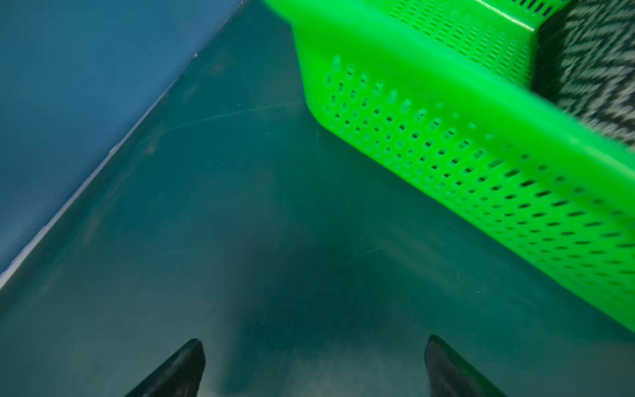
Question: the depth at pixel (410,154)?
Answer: approximately 13.0 centimeters

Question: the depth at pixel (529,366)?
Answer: approximately 13.5 centimeters

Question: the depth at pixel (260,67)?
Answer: approximately 18.1 centimeters

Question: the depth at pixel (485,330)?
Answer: approximately 13.8 centimeters

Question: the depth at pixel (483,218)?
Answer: approximately 14.1 centimeters

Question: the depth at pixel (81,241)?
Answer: approximately 13.9 centimeters

